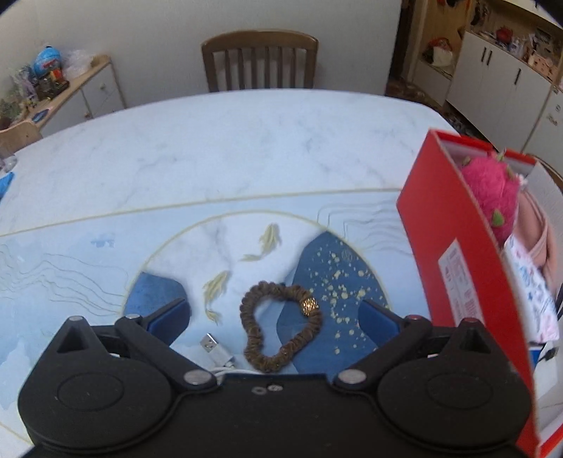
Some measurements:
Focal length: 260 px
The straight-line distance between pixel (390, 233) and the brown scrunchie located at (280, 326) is 151 millimeters.
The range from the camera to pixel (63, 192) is 305 millimeters.
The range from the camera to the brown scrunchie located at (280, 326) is 206 millimeters.
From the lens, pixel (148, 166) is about 325 millimeters away.
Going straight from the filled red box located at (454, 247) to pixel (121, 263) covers 306 millimeters.
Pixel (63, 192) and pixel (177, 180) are 211 millimeters apart.
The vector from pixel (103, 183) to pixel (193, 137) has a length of 151 millimeters.
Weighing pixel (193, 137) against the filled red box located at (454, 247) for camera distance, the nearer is the filled red box located at (454, 247).
